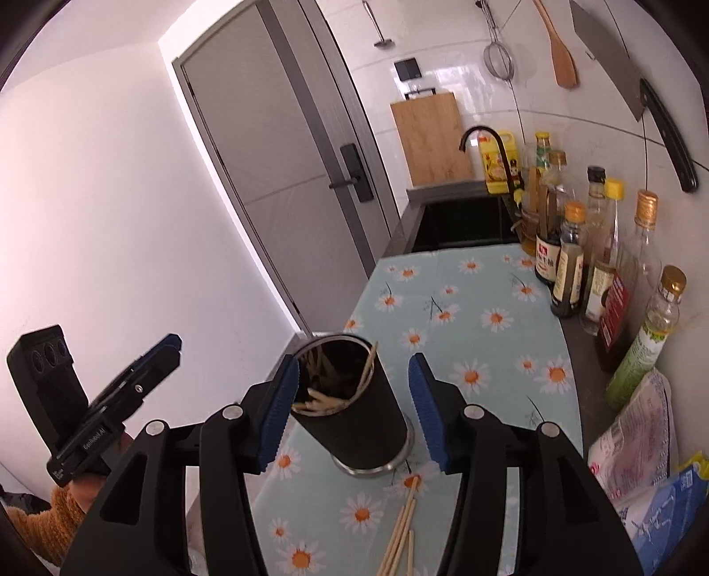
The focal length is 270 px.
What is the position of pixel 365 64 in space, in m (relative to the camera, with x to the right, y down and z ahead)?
(0.055, -0.907, 0.786)

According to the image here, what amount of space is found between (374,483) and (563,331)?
0.377 metres

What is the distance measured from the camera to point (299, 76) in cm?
90.3

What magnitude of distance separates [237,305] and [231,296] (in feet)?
0.253

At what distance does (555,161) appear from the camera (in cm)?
32.4

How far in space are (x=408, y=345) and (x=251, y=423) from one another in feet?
1.367

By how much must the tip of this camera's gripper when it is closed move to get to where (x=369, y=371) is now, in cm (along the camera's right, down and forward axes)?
(1.6, 3.5, 11.7)

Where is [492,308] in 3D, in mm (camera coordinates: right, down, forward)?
(262, 26, 462)

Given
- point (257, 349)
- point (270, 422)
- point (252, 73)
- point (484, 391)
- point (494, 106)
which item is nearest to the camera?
point (270, 422)

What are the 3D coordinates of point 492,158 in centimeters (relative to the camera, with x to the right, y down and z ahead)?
(52.1, -50.2, 82.1)

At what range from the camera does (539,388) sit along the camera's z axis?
0.301m

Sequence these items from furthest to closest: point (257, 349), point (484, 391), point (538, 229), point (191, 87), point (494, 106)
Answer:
point (257, 349)
point (191, 87)
point (494, 106)
point (538, 229)
point (484, 391)

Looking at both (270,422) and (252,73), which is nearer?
(270,422)

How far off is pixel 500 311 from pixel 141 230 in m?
1.463

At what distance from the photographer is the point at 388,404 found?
265 millimetres

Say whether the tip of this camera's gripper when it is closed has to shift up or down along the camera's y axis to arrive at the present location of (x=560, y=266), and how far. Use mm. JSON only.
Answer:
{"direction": "up", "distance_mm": 80}

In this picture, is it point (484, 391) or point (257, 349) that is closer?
point (484, 391)

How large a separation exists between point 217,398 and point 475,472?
1650 mm

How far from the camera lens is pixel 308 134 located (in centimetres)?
109.1

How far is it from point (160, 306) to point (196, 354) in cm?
33.4

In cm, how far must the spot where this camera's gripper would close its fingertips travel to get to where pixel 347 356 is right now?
17.6

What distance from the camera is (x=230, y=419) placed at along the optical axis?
0.073 metres

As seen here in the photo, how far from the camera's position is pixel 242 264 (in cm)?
160.9

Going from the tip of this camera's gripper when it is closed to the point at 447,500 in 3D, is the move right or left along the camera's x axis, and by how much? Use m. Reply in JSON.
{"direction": "right", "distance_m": 0.111}

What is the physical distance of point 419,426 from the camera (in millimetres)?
336

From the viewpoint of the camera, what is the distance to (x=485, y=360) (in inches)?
14.96

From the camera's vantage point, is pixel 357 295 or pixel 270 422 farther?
pixel 357 295
